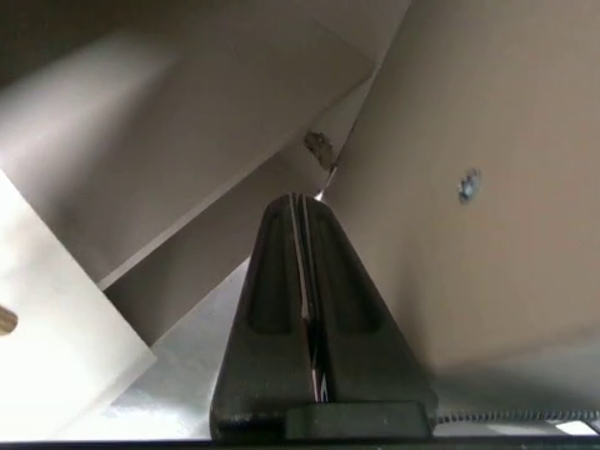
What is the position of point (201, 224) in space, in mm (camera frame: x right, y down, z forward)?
(-168, -1, 688)

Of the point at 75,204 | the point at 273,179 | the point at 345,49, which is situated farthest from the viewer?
the point at 273,179

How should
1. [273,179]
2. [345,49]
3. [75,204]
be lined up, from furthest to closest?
[273,179] > [345,49] > [75,204]

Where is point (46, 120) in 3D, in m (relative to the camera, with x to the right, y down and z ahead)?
(-0.252, -0.104, 0.387)

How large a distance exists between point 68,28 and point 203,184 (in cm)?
25.3

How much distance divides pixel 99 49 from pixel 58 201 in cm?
19.2

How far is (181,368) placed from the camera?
2.199 ft

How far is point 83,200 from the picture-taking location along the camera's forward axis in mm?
359

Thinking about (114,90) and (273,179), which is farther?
(273,179)

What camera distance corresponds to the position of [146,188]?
0.377m

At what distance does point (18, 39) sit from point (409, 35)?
0.408 meters

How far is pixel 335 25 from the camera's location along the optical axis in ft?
1.602

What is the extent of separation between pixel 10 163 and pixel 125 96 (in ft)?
0.423

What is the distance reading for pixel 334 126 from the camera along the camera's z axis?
0.607 meters

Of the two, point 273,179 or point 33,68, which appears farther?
point 273,179

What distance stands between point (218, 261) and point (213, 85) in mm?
318

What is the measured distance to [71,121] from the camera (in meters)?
0.392

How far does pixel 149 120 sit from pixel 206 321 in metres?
0.413

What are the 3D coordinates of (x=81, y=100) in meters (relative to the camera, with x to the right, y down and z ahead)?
(-0.225, -0.129, 0.405)

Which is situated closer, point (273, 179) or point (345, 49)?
point (345, 49)

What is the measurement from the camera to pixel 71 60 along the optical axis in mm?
422

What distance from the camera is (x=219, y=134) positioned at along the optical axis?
41.7 centimetres

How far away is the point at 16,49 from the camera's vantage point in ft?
1.351
